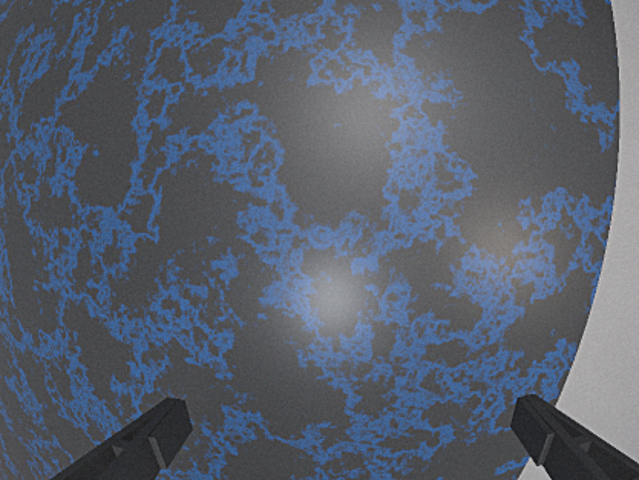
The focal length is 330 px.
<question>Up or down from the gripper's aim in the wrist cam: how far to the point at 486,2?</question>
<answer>I'd say 8.6 inches up.</answer>
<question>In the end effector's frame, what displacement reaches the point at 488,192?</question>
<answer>The move is 3.4 inches right, 3.0 inches up and 4.4 inches forward.</answer>
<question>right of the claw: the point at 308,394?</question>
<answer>No</answer>
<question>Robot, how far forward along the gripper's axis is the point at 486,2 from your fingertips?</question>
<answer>Close to 4.3 inches.</answer>
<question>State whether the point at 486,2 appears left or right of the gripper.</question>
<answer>Right.</answer>
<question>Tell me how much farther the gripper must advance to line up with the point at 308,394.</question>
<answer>4.6 inches forward.</answer>
